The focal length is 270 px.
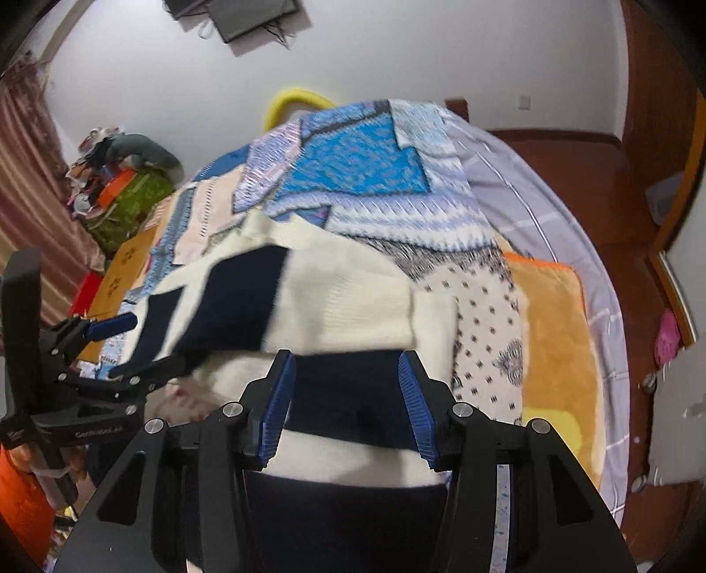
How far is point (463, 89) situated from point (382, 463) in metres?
1.60

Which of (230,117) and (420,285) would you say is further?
(230,117)

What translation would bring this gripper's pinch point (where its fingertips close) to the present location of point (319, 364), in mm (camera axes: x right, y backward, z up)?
(-22, -83, -21)

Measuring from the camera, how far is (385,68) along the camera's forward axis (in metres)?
1.00

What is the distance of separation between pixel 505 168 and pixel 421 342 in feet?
1.18

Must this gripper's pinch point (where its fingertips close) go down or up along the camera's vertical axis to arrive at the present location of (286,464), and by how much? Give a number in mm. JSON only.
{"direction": "down", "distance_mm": 82}

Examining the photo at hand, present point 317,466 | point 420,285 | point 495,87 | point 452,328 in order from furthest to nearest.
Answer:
point 495,87
point 420,285
point 452,328
point 317,466

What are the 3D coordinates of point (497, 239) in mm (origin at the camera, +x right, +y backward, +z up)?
(205, -320, 71)

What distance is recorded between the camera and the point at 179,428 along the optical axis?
0.226ft

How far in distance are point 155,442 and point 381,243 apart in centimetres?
29.1

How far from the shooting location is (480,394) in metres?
0.23

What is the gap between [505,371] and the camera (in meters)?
0.23

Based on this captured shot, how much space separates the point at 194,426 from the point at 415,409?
77 millimetres

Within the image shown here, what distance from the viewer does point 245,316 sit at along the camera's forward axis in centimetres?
21.5

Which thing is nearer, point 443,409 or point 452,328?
point 443,409

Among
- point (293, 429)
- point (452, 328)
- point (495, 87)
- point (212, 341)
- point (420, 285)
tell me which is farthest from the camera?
point (495, 87)

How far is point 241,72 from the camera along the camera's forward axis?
0.99 m

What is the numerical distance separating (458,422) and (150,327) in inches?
15.48

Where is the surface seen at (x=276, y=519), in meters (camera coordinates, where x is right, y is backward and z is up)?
(-0.042, -0.121, -0.139)

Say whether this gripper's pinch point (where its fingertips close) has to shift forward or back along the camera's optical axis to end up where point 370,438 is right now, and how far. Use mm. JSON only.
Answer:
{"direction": "forward", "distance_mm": 51}

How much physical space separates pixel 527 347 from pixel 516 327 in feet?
0.08

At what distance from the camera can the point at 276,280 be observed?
23.3cm

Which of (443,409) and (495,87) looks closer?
(443,409)

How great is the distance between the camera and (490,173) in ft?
1.25

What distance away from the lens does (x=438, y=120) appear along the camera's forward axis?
1.612 feet

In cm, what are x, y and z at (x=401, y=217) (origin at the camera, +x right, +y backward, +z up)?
(7.7, -35.7, 10.2)

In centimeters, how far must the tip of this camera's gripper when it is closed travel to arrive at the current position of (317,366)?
8.8
